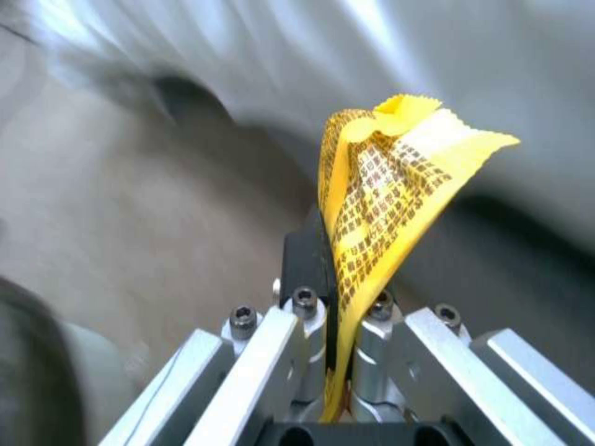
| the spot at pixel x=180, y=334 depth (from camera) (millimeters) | 566 |
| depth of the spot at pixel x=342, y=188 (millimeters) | 121 |
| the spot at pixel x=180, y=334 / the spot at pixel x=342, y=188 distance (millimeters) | 529 |
